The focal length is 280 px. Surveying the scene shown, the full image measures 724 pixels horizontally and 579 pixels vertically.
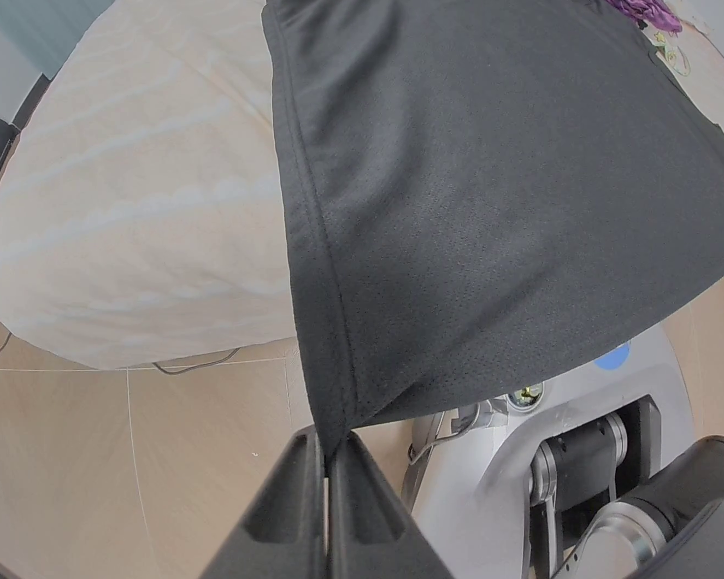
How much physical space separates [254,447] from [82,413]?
50.2cm

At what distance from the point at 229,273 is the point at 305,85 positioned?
0.143m

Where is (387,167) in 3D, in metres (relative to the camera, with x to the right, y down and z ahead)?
(0.016, -0.069, 0.156)

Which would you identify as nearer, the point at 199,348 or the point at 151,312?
the point at 151,312

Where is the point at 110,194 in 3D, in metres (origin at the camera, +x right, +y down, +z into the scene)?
(-0.186, -0.072, 0.156)

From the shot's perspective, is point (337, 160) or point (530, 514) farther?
point (530, 514)

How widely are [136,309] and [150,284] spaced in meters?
0.042

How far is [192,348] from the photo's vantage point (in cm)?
29.4

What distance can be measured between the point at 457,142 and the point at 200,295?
0.695 feet

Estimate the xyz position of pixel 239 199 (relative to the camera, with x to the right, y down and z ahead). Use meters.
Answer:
(-0.076, -0.057, 0.162)

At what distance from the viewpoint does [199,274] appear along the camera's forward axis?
6.89 inches

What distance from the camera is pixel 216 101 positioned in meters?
0.178

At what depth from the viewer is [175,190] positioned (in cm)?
15.9

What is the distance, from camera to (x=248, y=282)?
0.188m

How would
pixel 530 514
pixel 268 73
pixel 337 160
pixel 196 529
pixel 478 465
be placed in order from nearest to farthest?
pixel 337 160, pixel 268 73, pixel 478 465, pixel 530 514, pixel 196 529

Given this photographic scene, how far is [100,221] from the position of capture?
15.2 cm

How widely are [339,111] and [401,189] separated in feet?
0.227

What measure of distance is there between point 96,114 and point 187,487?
0.690 meters

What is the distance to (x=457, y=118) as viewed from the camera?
17.5 centimetres

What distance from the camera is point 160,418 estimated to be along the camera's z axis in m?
0.502

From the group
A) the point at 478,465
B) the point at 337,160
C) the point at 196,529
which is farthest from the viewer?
the point at 196,529

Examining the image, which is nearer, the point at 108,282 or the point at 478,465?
the point at 108,282

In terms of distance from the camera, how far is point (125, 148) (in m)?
0.167
